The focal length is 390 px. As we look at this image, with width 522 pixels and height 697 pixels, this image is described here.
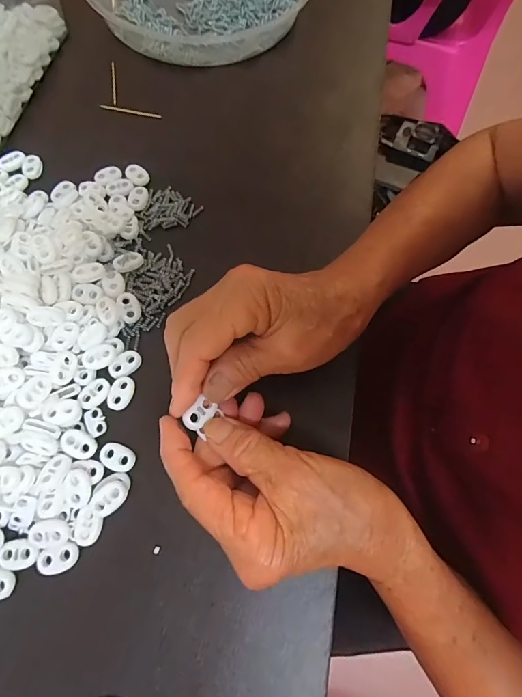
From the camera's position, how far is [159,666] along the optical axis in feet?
0.75

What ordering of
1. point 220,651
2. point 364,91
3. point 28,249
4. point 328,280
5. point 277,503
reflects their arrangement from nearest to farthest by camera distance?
point 277,503
point 328,280
point 220,651
point 28,249
point 364,91

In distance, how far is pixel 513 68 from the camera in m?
1.38

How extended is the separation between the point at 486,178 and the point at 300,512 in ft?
0.83

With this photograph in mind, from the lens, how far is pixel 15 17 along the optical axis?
1.144 ft

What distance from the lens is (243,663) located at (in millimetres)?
231

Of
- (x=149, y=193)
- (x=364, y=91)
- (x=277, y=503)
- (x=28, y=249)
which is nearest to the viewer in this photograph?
(x=277, y=503)

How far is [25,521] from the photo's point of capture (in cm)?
24.1

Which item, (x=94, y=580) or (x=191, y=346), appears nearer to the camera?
(x=191, y=346)

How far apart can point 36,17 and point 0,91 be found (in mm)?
105

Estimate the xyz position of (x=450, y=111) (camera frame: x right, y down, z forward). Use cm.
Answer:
(57.8, -73.1, 113.3)

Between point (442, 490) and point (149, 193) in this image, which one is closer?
point (442, 490)

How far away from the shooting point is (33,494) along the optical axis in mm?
240

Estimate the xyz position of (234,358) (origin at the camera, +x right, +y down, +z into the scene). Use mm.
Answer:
(-15, 4, 215)

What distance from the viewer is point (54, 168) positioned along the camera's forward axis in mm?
399

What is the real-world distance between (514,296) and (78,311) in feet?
0.94

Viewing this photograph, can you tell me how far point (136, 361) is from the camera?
0.27 m

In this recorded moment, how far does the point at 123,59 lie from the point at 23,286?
277mm

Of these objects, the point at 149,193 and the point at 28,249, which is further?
the point at 149,193

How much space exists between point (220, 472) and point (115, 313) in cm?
13.2

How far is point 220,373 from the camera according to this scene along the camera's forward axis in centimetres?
21.8

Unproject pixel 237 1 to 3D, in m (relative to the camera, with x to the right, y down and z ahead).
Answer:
(-0.025, -0.363, 0.373)

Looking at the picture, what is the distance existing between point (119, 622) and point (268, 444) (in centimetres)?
13.5
